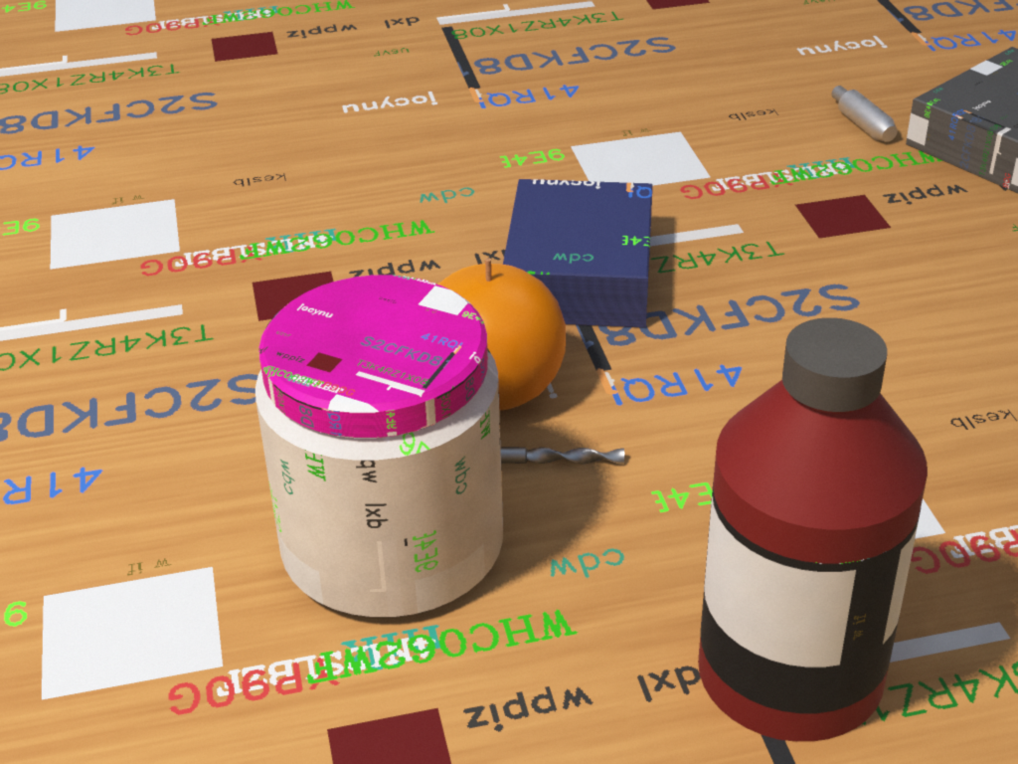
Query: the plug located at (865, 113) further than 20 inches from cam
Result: Yep.
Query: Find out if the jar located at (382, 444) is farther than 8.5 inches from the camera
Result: Yep.
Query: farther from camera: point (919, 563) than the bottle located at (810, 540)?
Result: Yep.
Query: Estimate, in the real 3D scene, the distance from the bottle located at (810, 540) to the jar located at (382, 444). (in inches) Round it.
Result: Approximately 6 inches.
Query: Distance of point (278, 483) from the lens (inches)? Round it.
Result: Approximately 21 inches.
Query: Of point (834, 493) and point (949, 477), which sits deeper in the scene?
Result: Point (949, 477).
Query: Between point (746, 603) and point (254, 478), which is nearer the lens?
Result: Point (746, 603).
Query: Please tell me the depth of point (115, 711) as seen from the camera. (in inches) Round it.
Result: Approximately 21 inches.
